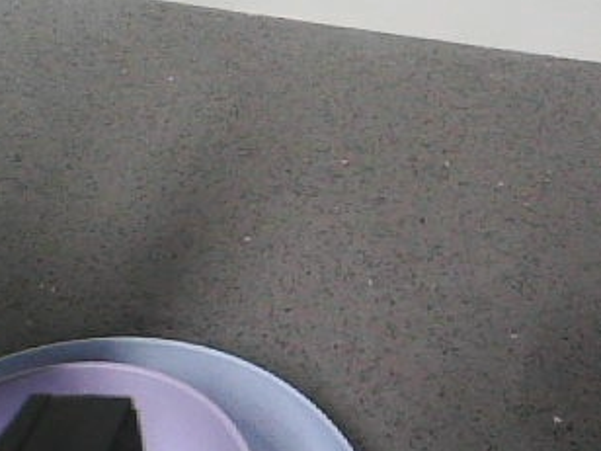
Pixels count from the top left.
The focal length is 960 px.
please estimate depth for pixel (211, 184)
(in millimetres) About 532 mm
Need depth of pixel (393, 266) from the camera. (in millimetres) About 487 mm
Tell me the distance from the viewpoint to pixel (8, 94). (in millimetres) About 589 mm
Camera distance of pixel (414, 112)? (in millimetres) About 579 mm
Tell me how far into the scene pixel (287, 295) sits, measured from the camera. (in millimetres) About 473 mm
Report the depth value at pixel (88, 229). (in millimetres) About 508 mm
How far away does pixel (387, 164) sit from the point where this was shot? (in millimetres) About 544 mm
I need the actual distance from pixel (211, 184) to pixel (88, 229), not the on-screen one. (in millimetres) About 69 mm
